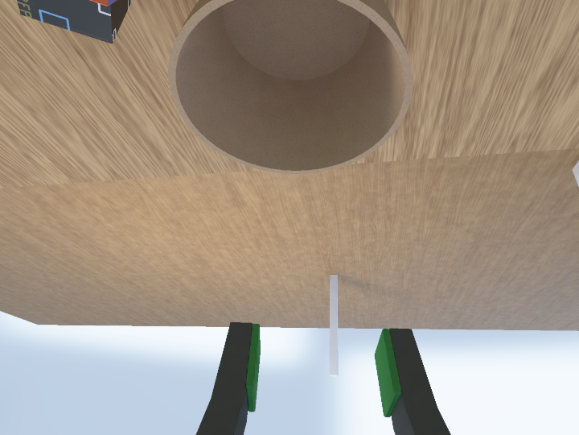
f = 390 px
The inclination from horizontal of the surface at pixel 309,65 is 0°.
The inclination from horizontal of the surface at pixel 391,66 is 80°.
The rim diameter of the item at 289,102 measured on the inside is 15.1 centimetres.
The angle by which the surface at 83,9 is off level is 0°.
